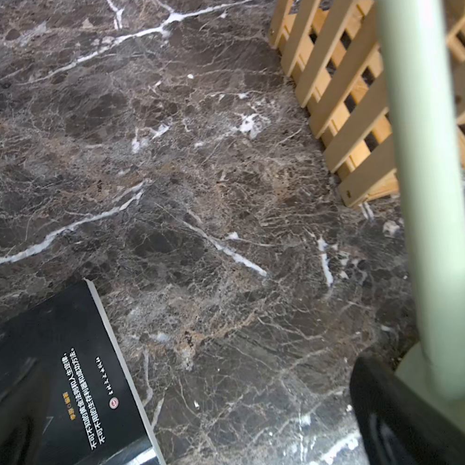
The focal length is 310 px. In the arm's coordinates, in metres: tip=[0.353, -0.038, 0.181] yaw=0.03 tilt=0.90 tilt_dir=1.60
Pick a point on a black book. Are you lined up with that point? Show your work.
Black book: pixel (27, 408)
Spot straight below the gripper: (198, 357)
Gap right in the picture ≈ -0.045 m
Gap up in the picture ≈ -0.007 m
Picture right, in the arm's axes = (cos(yaw), sin(yaw)) = (cos(0.03), sin(0.03)) = (1.000, 0.030)
Picture up, in the arm's axes = (-sin(yaw), cos(yaw)) = (-0.030, 1.000)
Move = gap right × picture right + gap up × picture up = -0.045 × (1.000, 0.030) + (-0.007) × (-0.030, 1.000) = (-0.045, -0.008) m
Target = tip + move = (0.353, -0.038) + (-0.045, -0.008) = (0.308, -0.046) m
Distance to move = √((-0.045)² + (-0.008)²) = 0.046 m
Lined up (within 0.02 m)? 0.046 ≥ 0.02, so no
